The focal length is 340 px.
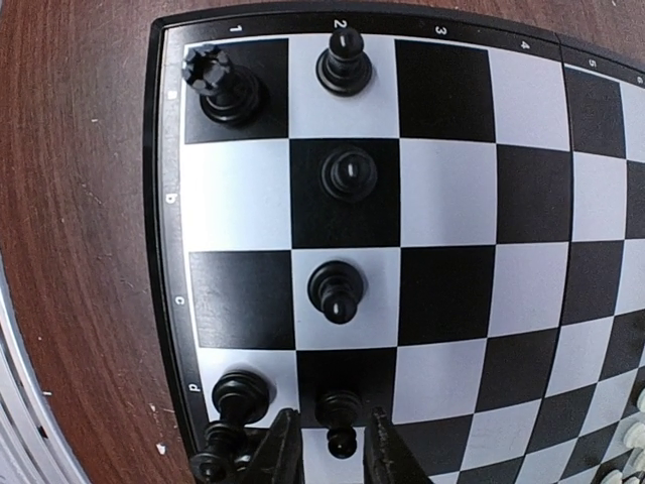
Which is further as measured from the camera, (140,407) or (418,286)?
(140,407)

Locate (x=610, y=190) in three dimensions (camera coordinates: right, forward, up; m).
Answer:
(0.106, 0.097, 0.019)

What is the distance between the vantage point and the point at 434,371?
10.4 cm

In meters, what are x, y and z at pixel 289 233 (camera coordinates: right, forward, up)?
(-0.011, 0.097, 0.002)

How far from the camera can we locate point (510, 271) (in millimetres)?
100

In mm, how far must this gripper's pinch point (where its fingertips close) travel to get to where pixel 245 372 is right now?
32

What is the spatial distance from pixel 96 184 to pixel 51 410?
12.7 cm

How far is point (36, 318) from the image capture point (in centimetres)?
11.6

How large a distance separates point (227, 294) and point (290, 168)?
4.1 cm

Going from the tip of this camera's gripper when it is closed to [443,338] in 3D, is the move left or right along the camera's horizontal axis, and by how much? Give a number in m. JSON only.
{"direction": "right", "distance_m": 0.035}

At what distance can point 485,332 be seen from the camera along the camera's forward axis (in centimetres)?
10.3

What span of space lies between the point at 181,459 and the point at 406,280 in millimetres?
131

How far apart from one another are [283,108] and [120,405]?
0.465 feet

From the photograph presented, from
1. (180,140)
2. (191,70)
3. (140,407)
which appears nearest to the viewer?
(191,70)

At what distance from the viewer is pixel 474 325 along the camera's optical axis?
102 mm

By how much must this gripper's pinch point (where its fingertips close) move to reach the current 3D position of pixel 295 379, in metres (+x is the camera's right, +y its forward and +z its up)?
(-0.012, 0.011, 0.010)

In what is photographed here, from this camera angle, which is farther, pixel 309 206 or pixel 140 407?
pixel 140 407

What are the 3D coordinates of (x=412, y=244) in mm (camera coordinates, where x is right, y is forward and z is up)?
(25, 98, -1)

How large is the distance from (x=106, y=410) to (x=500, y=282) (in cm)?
17.4

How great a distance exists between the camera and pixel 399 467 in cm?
6.1

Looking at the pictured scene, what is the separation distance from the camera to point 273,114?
92 mm

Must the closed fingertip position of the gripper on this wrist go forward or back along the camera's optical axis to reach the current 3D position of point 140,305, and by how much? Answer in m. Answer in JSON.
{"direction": "forward", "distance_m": 0.024}

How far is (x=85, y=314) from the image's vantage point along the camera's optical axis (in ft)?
0.381

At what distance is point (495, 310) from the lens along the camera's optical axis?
0.102m

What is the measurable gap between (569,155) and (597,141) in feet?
0.054

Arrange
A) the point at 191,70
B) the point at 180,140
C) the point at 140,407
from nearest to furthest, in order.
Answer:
the point at 191,70, the point at 180,140, the point at 140,407

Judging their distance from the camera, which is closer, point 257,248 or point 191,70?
point 191,70
